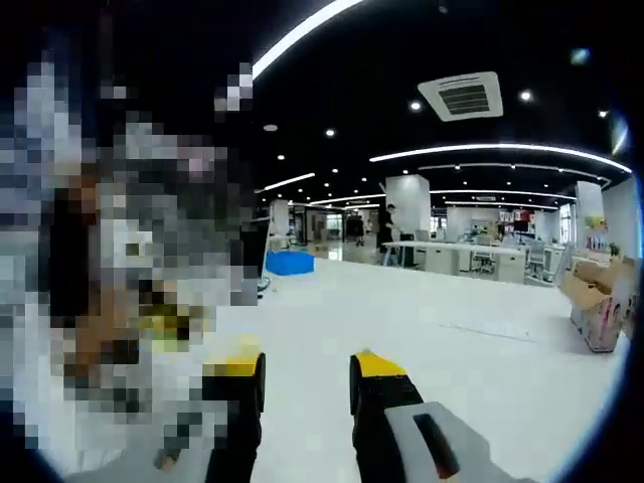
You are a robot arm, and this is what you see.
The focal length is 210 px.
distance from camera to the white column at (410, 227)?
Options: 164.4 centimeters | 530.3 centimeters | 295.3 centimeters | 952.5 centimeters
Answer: 530.3 centimeters
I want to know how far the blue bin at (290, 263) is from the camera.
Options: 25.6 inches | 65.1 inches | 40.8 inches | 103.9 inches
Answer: 40.8 inches
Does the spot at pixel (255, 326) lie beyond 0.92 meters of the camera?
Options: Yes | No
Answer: No
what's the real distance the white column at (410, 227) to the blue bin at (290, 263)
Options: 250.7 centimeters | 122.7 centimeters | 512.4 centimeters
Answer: 512.4 centimeters
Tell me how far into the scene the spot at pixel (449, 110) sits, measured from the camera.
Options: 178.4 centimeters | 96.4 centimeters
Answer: 178.4 centimeters
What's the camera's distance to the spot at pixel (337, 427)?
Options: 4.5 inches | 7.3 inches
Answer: 7.3 inches
